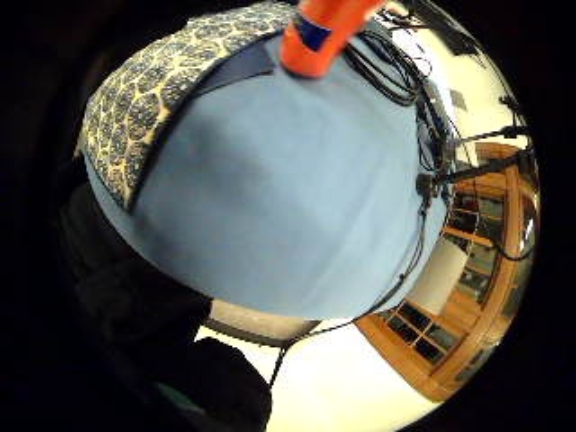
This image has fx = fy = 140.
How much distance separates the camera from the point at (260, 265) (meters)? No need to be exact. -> approximately 0.11 m
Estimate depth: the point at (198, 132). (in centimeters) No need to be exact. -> approximately 8 cm
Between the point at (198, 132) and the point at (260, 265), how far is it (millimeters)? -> approximately 111 mm
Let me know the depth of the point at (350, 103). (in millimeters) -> approximately 107 mm
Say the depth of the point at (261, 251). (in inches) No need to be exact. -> approximately 4 in
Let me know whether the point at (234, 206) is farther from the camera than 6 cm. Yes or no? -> yes
